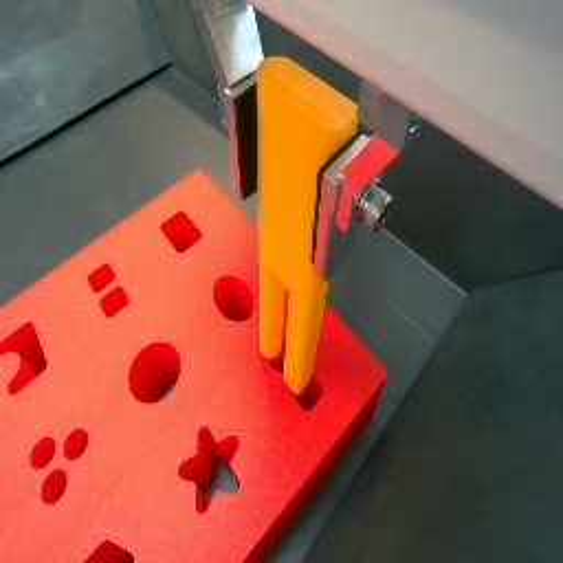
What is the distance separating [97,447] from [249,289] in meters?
0.129

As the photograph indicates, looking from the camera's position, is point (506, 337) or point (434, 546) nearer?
point (434, 546)

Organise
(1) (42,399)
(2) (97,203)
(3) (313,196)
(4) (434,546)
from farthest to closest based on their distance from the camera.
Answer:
1. (2) (97,203)
2. (1) (42,399)
3. (4) (434,546)
4. (3) (313,196)

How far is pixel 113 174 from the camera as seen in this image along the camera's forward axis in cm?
42.0

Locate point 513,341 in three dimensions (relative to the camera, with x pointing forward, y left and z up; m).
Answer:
(0.232, -0.163, -0.031)

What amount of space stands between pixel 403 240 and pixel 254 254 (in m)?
0.161

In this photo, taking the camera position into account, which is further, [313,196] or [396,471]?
[396,471]

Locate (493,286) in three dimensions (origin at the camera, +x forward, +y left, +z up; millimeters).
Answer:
(291, -187, -4)

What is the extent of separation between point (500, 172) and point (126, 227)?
0.311 m

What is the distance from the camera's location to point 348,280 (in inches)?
12.97

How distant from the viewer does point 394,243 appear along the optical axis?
0.349 meters

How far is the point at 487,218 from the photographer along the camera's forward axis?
28.2 centimetres

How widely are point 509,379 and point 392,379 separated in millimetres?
86

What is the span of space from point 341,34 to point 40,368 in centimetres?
31.0

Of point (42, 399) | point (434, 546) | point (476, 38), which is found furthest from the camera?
point (42, 399)

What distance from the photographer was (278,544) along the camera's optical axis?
0.228 metres

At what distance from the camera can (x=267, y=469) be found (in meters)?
0.204

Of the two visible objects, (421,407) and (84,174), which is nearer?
(421,407)

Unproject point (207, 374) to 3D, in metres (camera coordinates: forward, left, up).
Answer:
(0.235, 0.046, -0.048)

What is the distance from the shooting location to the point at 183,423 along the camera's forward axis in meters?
0.219

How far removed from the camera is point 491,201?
27.5 cm

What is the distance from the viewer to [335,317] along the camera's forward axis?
25.2cm

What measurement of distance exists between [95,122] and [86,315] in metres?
0.304
